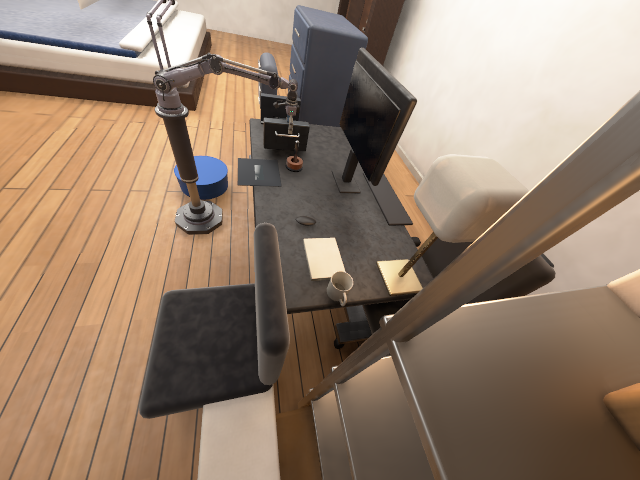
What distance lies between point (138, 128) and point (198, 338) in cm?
283.8

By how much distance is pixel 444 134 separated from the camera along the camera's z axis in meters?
2.72

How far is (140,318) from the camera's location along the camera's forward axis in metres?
1.47

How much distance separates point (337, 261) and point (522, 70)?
230.5 cm

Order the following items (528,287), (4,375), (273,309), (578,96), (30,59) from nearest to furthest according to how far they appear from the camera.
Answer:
1. (273,309)
2. (528,287)
3. (4,375)
4. (578,96)
5. (30,59)

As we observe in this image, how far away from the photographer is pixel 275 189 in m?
1.35

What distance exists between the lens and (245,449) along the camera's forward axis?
0.80 m

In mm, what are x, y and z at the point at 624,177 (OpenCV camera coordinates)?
(188, -39, 147)

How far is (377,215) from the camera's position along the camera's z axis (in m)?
1.38

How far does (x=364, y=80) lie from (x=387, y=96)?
0.27m

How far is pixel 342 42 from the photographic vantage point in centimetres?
202.9

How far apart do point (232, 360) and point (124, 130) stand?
296.4 centimetres

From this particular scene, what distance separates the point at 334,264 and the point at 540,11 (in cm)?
254.2

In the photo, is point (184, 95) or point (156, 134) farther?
point (184, 95)

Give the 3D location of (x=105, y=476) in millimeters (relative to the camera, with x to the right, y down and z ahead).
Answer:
(-943, 1040, 1049)

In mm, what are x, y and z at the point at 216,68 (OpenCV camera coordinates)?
(-513, -850, 1182)

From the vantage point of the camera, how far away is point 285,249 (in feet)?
3.61

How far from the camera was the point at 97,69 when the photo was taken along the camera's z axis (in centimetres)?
268.3

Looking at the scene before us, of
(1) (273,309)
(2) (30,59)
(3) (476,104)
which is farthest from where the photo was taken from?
(2) (30,59)

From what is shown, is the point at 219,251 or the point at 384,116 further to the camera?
the point at 219,251

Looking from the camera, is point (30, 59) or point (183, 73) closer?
point (183, 73)

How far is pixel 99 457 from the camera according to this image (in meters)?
1.08

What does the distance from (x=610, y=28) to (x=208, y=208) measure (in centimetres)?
294.8
